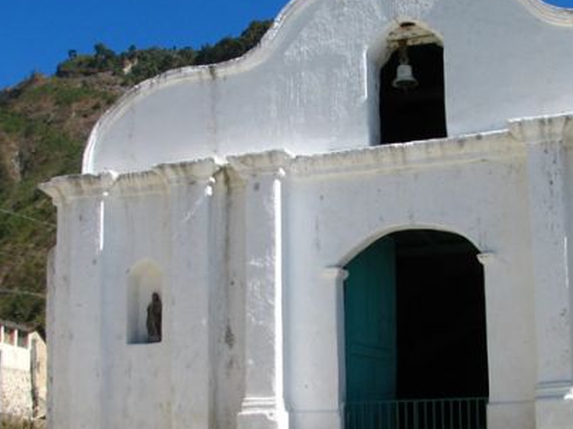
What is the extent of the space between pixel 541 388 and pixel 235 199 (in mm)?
4077

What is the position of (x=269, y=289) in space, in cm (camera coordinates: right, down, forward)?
(-19, 82, 1202)

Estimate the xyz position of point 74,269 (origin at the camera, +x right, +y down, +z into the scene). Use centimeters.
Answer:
(-254, 65, 1314)

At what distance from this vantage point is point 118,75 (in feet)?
242

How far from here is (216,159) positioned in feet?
41.3

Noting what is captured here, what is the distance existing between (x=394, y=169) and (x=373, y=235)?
2.44ft

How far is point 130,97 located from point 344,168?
3053 millimetres

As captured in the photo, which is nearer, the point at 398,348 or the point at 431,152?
the point at 431,152

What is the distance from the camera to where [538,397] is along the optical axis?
10.7 m

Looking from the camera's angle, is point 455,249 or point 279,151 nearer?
point 279,151

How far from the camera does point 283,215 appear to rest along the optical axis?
12378mm

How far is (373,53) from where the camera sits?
41.9ft

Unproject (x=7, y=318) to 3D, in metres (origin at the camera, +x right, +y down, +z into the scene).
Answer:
(-12.98, 4.85, 50.81)

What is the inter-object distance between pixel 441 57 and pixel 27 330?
119ft

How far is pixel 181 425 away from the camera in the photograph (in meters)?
12.0

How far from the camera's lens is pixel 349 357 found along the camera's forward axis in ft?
41.0

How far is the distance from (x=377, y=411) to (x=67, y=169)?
4944cm

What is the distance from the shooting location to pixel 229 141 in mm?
13077

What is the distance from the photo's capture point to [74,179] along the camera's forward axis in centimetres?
1327

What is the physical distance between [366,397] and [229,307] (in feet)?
6.47
